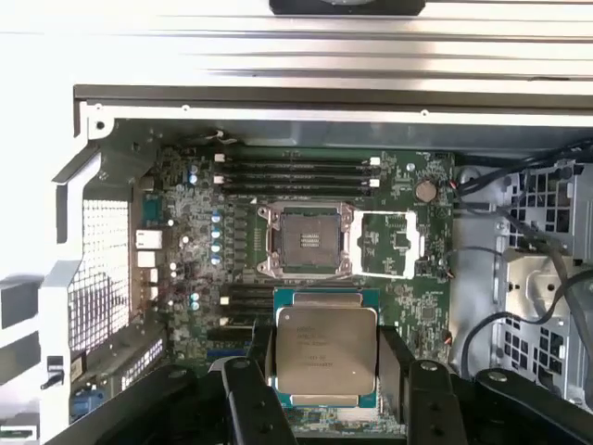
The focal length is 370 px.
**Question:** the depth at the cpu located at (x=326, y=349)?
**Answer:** around 15.5 centimeters

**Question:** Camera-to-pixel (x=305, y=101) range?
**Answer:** around 21.1 centimeters

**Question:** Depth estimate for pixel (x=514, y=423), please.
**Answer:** around 9.6 centimeters

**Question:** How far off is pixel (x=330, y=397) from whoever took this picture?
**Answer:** around 15.6 centimeters

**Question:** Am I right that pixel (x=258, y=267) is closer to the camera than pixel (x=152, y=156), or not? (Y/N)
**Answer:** N

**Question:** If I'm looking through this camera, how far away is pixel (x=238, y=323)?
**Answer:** around 35.8 centimeters

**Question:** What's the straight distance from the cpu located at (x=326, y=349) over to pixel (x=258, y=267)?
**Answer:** around 21.5 centimeters

